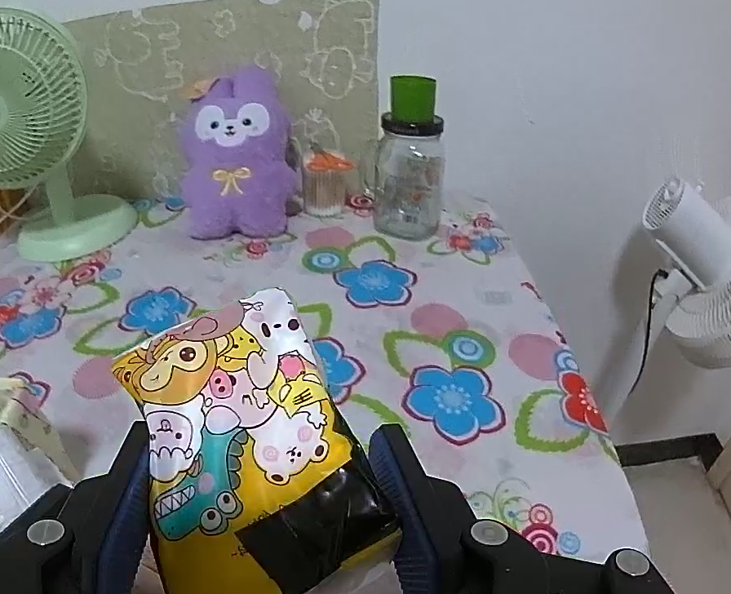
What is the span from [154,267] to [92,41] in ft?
1.166

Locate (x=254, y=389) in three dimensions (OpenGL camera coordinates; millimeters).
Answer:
(-25, -21, -112)

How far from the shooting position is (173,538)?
89mm

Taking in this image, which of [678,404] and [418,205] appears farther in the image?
[678,404]

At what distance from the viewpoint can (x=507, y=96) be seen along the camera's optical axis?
661 mm

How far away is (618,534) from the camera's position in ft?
0.931

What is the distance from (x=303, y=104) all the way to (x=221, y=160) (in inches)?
6.38

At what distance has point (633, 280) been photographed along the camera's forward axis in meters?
0.846

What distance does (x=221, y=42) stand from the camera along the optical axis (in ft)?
1.938

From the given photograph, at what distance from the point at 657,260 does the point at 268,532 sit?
935 millimetres

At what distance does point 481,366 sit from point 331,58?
0.446 meters

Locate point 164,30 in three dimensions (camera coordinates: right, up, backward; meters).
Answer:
(-0.254, 0.364, -0.570)

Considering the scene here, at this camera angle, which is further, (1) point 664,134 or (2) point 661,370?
(2) point 661,370

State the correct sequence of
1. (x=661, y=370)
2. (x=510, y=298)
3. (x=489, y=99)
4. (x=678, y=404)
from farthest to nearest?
(x=678, y=404) → (x=661, y=370) → (x=489, y=99) → (x=510, y=298)

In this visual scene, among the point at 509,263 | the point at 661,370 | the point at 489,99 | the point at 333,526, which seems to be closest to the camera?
the point at 333,526

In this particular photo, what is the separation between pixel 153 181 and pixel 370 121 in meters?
0.331

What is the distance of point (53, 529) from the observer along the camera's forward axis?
6.7 centimetres

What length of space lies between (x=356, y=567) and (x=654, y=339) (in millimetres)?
779

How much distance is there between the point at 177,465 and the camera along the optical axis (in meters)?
0.098

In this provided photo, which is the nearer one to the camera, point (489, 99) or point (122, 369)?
point (122, 369)

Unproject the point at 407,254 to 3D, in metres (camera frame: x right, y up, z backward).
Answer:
(0.049, 0.049, -0.576)

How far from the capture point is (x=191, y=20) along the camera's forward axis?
1.866 feet

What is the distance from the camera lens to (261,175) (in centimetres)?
57.1
